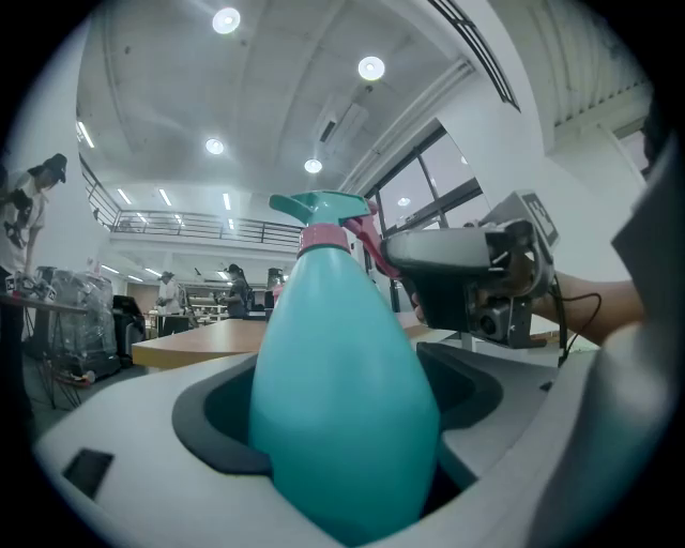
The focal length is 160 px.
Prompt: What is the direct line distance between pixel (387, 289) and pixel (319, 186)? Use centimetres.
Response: I get 363.9 cm.

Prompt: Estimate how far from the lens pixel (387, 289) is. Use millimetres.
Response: Around 3491 mm.

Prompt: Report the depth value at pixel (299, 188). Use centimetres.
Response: The depth is 460.5 cm.

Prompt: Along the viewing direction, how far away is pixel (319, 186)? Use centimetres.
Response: Roughly 459.7 cm from the viewpoint.

